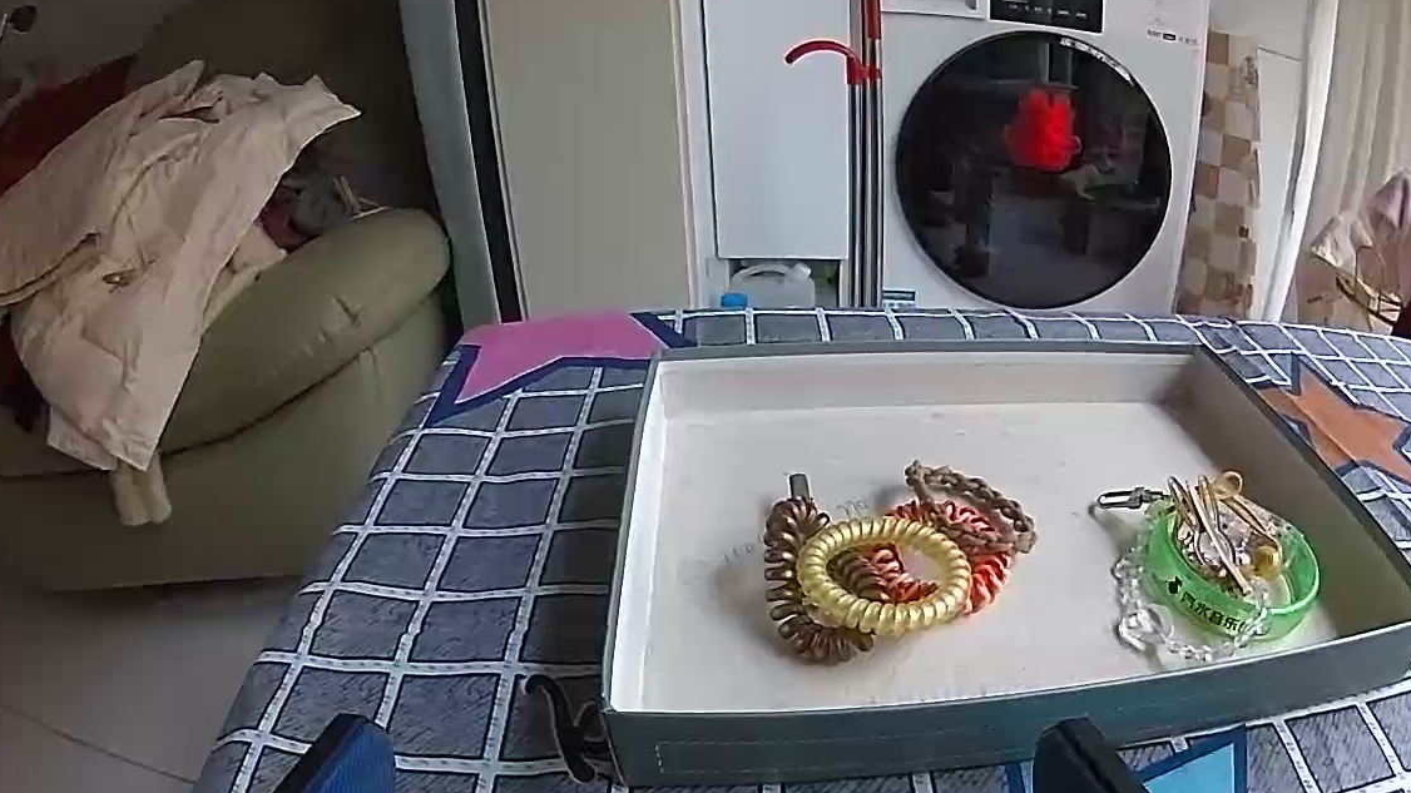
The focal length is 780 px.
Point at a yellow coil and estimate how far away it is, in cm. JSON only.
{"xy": [853, 613], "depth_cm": 23.0}
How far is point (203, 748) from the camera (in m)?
0.859
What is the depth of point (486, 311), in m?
1.124
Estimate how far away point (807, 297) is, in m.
1.355
